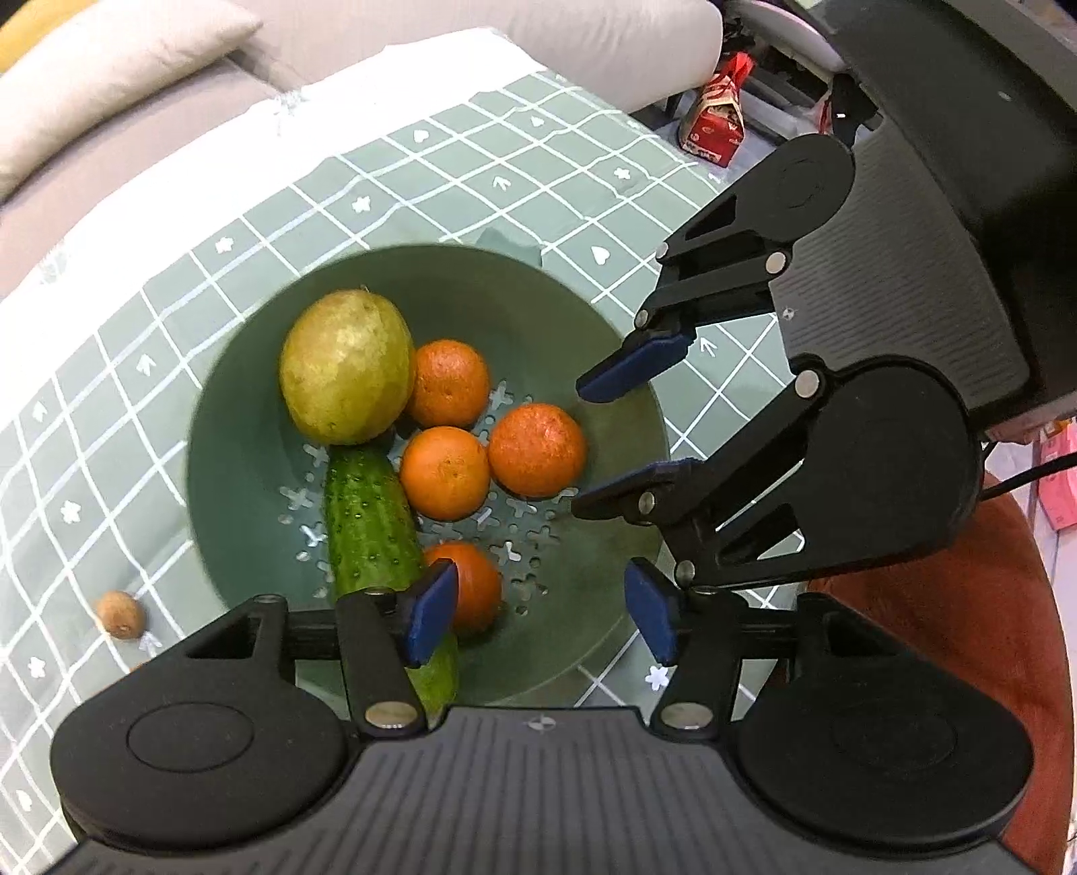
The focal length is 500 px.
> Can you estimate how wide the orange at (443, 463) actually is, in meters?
0.042 m
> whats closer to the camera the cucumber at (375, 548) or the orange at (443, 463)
The cucumber
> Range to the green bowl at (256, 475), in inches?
7.9 in
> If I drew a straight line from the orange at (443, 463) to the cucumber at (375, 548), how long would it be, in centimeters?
6.1 cm
